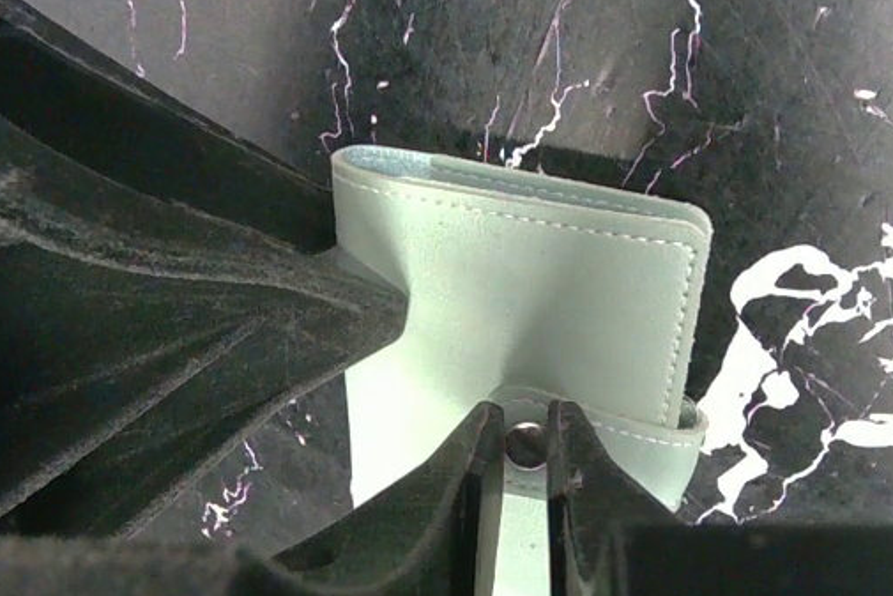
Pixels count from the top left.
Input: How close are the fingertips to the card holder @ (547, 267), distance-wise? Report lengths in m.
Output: 0.030 m
